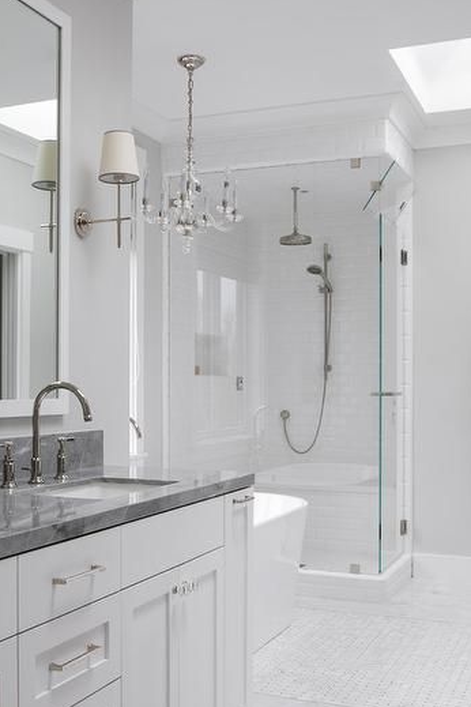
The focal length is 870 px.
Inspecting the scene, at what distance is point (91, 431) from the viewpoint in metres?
2.86

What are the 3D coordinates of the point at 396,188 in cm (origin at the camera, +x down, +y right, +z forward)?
(-92, 90, 495)

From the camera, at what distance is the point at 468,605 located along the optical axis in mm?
4476

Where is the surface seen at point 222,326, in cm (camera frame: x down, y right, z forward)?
(-15, -7, 498)

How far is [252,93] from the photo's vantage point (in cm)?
436

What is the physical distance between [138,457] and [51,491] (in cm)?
220

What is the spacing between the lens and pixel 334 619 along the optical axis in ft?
13.8

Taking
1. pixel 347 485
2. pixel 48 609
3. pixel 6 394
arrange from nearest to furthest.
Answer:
1. pixel 48 609
2. pixel 6 394
3. pixel 347 485

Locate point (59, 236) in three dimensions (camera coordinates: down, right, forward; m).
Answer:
(-0.36, -0.55, 2.73)

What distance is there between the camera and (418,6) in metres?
3.44

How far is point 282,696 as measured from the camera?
3.14 m

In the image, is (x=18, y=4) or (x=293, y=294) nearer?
(x=18, y=4)

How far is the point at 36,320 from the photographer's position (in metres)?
2.62

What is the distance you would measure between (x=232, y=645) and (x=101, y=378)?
1001 millimetres

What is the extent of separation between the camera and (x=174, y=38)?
3.69 m

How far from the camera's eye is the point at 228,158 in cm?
487

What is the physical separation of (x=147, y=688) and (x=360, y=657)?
180 cm

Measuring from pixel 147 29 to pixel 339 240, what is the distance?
169 centimetres

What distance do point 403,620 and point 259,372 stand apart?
1.57m

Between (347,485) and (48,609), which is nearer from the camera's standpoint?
(48,609)

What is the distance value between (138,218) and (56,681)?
3342 millimetres

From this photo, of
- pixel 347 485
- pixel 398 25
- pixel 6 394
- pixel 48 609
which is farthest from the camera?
pixel 347 485

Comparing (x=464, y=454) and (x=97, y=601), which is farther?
(x=464, y=454)
